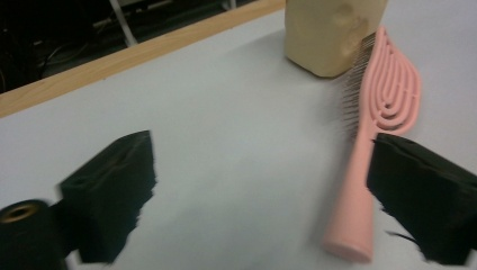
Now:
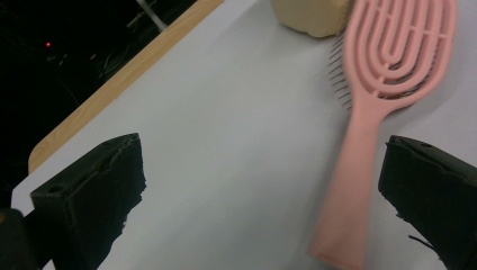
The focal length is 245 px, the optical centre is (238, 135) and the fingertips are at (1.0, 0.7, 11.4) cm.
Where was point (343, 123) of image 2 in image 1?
[344, 142]
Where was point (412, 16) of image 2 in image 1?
[398, 75]
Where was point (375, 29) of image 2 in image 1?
[379, 76]
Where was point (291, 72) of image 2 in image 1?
[295, 97]
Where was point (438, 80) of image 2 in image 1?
[411, 125]
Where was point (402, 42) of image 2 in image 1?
[393, 91]
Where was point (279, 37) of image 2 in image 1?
[283, 68]
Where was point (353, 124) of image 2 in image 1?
[360, 140]
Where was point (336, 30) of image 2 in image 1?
[335, 75]
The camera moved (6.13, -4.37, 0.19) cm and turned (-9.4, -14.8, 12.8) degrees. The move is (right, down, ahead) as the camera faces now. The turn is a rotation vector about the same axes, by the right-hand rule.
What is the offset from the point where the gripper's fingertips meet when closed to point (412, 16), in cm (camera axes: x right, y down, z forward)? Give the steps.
Same point in image 1: (398, 75)
Lens distortion: small
Without the rotation = (398, 75) rotated by (9.4, 14.8, -12.8) degrees = (498, -47)
Disparity in x = 498 − 412 = 86 px
Pixels from centre = 498 − 238 = 260 px
Depth = (focal length × move right − pixels from centre × move ahead) / disparity = (245 × 6.13 − 260 × 0.19) / 86 = (1501.85 − 49.4) / 86 = 1452.45 / 86 = 16.9 cm
Right of the camera = (x − centre x) × depth / focal length = (412 − 238) × 16.9 / 245 = 12.0 cm
Down from the camera = (y − centre y) × depth / focal length = (16 − 135) × 16.9 / 245 = -8.2 cm
Offset = (right, down, depth) − fingertips = (12.0, -8.2, 16.9) − (1.0, 0.7, 11.4) = (11.0, -8.9, 5.5) cm
Between the fingers? no
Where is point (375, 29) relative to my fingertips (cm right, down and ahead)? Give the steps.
Same point in image 1: (379, 76)
Lens distortion: small
Without the rotation = (379, 76) rotated by (9.4, 14.8, -12.8) degrees = (468, -36)
Disparity in x = 468 − 375 = 93 px
Pixels from centre = 468 − 238 = 230 px
Depth = (focal length × move right − pixels from centre × move ahead) / disparity = (245 × 6.13 − 230 × 0.19) / 93 = (1501.85 − 43.7) / 93 = 1458.15 / 93 = 15.7 cm
Right of the camera = (x − centre x) × depth / focal length = (375 − 238) × 15.7 / 245 = 8.8 cm
Down from the camera = (y − centre y) × depth / focal length = (29 − 135) × 15.7 / 245 = -6.8 cm
Offset = (right, down, depth) − fingertips = (8.8, -6.8, 15.7) − (1.0, 0.7, 11.4) = (7.8, -7.5, 4.3) cm
Between the fingers? no
